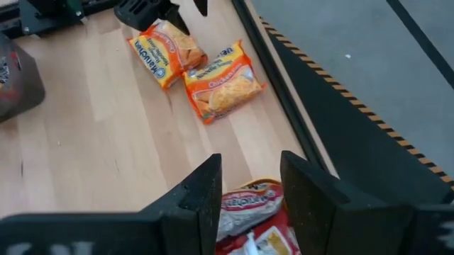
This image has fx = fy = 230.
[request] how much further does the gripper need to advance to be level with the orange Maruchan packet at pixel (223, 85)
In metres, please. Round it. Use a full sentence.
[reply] Depth-wise, along the approach, the orange Maruchan packet at pixel (223, 85) lies in front of the fingers by 0.30m.
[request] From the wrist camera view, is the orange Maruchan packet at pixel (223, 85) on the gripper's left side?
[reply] yes
